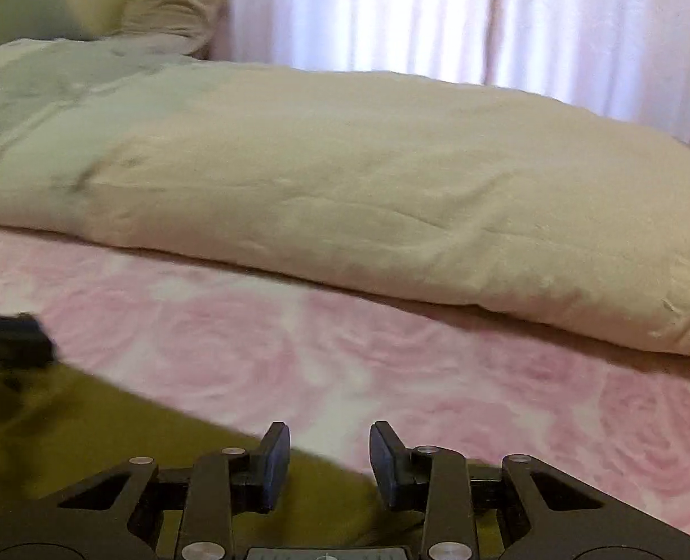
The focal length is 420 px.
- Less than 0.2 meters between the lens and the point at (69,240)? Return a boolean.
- False
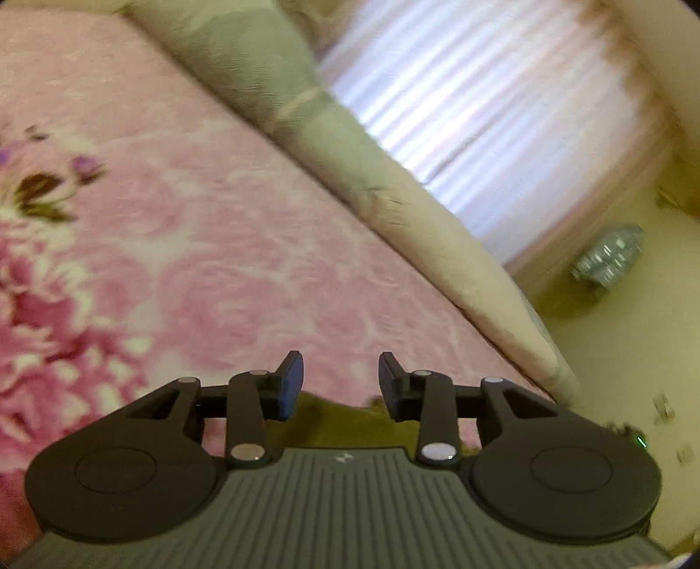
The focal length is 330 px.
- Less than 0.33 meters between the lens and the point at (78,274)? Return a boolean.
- True
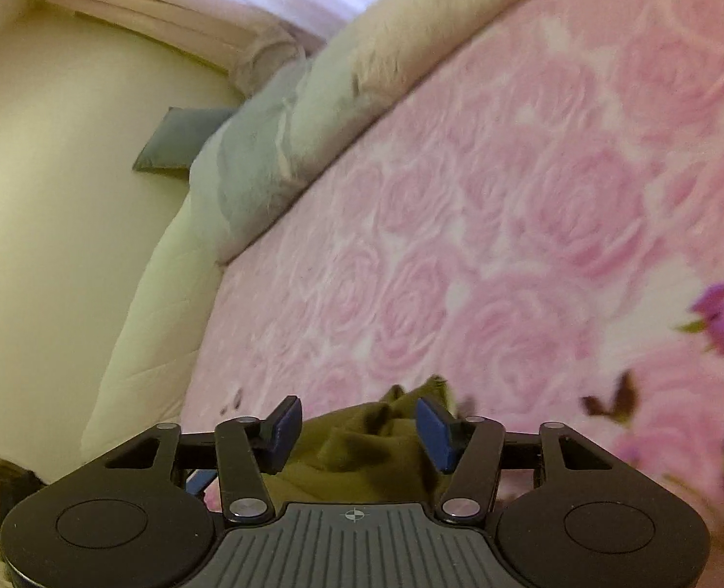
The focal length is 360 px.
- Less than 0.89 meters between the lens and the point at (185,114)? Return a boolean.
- False
